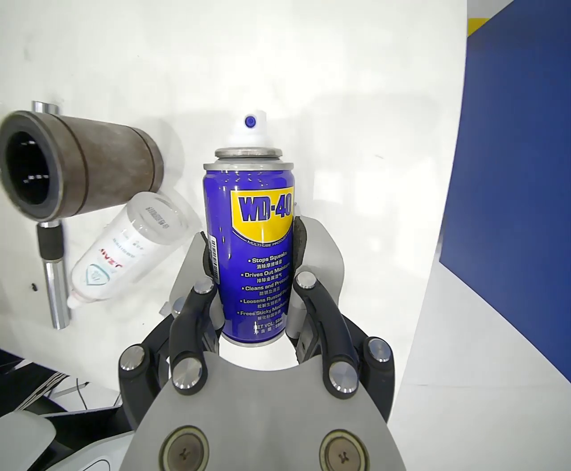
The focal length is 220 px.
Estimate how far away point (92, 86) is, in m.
0.14
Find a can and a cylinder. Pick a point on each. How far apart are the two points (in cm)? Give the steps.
Can: at (248, 187), depth ≈ 8.4 cm
Cylinder: at (60, 166), depth ≈ 8.7 cm
Offset across the image ≈ 8.0 cm
Depth offset = 8.7 - 8.4 = 0.3 cm
Distance = √(offset across the image² + depth offset²) = √(8.0² + 0.3²) = 8.0 cm
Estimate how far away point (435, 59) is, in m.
0.10
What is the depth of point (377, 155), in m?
0.12
